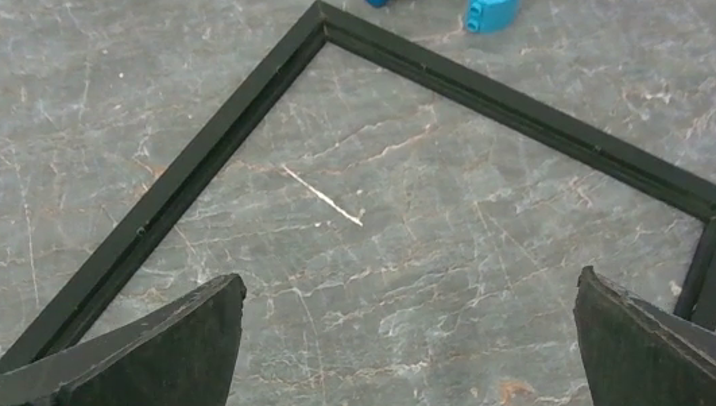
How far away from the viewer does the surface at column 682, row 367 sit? 8.4 centimeters
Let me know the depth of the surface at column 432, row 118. 40.6 centimeters
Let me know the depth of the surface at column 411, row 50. 42.2 centimeters
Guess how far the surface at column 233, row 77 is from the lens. 42.7 centimeters
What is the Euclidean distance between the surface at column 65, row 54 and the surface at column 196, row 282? 20.7 centimeters
